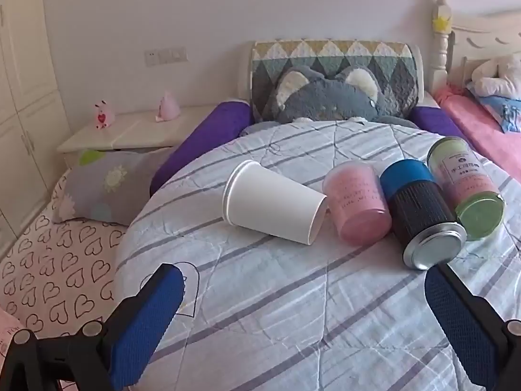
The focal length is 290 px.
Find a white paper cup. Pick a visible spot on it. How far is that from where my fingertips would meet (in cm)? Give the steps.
Where the fingertips would meet: at (301, 257), depth ≈ 13.1 cm
White paper cup: at (262, 200), depth ≈ 28.3 cm
Forward = object depth − fingertip depth = 28.3 − 13.1 = 15.2 cm
Right of the fingertips ≈ -3.9 cm
Down from the fingertips ≈ -1.7 cm
Total distance = √(forward² + right² + down²) = √(15.2² + (-3.9)² + (-1.7)²) = 15.8 cm
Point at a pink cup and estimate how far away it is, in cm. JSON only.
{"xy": [360, 213], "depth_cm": 27.0}
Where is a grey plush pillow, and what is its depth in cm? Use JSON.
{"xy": [107, 187], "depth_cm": 95.3}
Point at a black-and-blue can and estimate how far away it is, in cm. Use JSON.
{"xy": [428, 232], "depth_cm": 23.4}
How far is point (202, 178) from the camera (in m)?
0.411
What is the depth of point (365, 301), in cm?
23.7
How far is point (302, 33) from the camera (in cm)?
118.0
